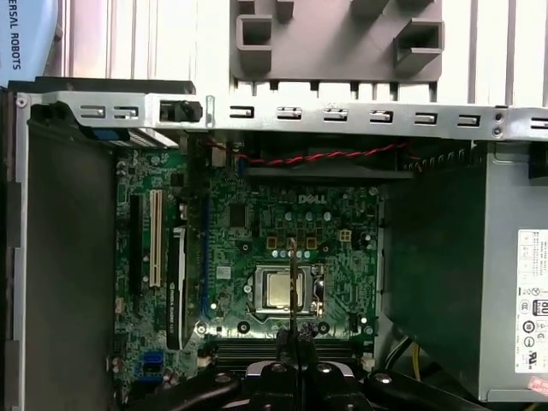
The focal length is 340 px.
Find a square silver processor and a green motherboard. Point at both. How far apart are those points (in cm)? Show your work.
Square silver processor: at (269, 282), depth ≈ 31.2 cm
Green motherboard: at (204, 233), depth ≈ 29.5 cm
Gap across the image ≈ 7.3 cm
Depth gap = 31.2 - 29.5 = 1.7 cm
Distance = √(gap across the image² + depth gap²) = √(7.3² + 1.7²) = 7.5 cm
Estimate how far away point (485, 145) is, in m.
0.180
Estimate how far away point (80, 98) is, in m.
0.154
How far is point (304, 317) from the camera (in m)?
0.316
